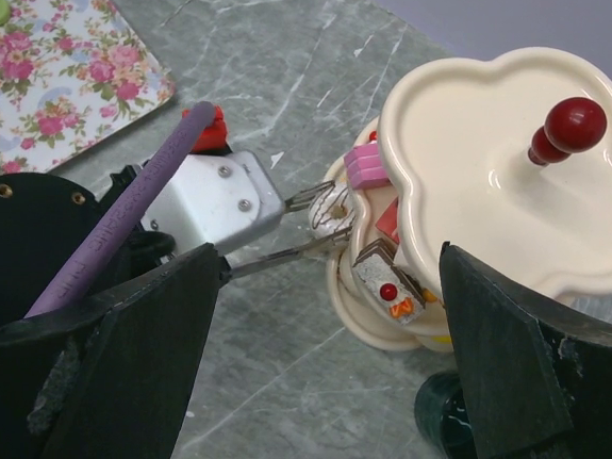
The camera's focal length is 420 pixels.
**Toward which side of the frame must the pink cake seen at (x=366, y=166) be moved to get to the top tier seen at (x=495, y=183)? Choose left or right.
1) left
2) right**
2

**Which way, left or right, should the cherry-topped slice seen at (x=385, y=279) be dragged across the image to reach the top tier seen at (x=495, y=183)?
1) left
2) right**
2

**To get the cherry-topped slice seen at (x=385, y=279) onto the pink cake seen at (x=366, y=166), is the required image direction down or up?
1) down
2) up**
2

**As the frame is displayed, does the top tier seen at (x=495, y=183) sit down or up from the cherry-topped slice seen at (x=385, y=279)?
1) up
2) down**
1

